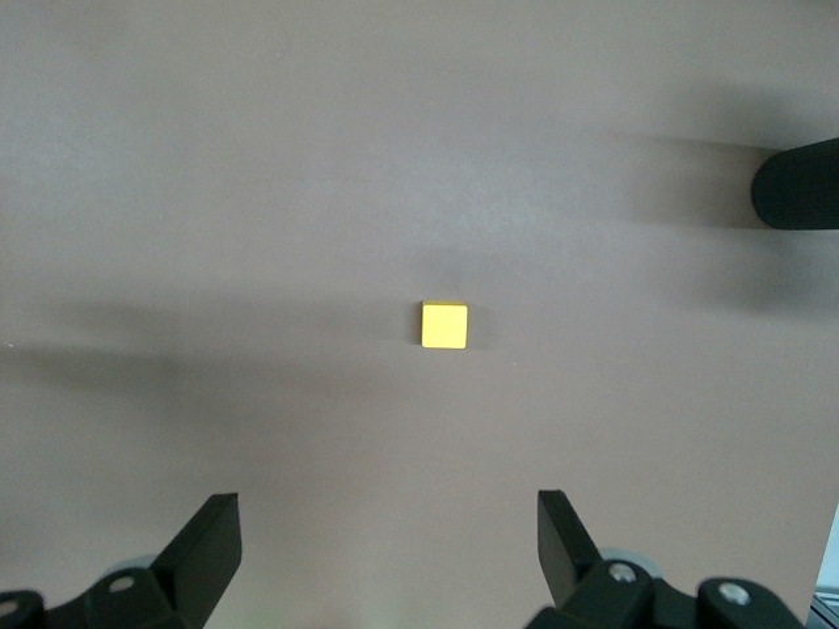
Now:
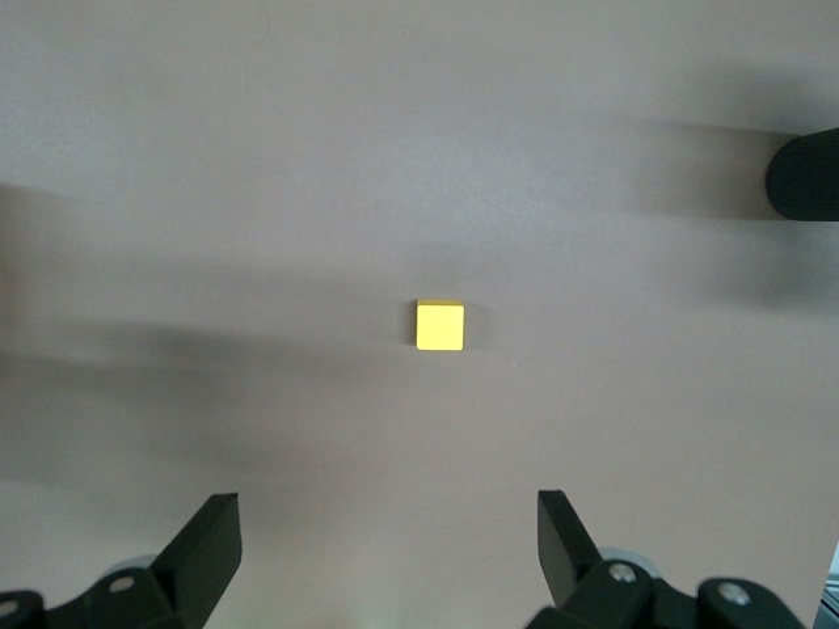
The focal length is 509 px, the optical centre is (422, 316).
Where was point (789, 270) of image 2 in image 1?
[775, 277]
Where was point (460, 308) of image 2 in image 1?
[464, 309]
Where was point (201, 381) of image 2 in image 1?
[214, 377]
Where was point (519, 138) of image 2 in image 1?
[520, 149]
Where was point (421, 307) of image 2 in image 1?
[426, 307]
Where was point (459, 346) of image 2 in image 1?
[462, 345]
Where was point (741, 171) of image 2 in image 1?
[728, 182]
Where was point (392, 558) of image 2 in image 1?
[395, 553]
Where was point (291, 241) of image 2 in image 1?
[304, 244]
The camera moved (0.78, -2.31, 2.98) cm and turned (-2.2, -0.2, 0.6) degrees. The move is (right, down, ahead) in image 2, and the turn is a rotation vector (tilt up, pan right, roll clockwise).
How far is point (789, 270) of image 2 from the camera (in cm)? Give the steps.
In image 1: (775, 277)
Lens distortion: small
Without the rotation = (775, 277) rotated by (2.2, 0.2, -0.6) degrees = (778, 253)
Shift in y = 253 − 270 = -17 px
Pixels from centre = 253 − 316 = -63 px
Depth = (focal length × move down − pixels from centre × move ahead) / shift = (509 × (-2.31) − (-63) × 2.98) / (-17) = (-1175.79 − (-187.74)) / (-17) = -988.05 / (-17) = 58.1 cm
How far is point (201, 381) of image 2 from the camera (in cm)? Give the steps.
In image 1: (214, 377)
Lens distortion: small
Without the rotation = (214, 377) rotated by (2.2, 0.2, -0.6) degrees = (217, 359)
Shift in y = 359 − 381 = -22 px
Pixels from centre = 359 − 316 = 43 px
Depth = (focal length × move down − pixels from centre × move ahead) / shift = (509 × (-2.31) − 43 × 2.98) / (-22) = (-1175.79 − 128.14) / (-22) = -1303.93 / (-22) = 59.3 cm
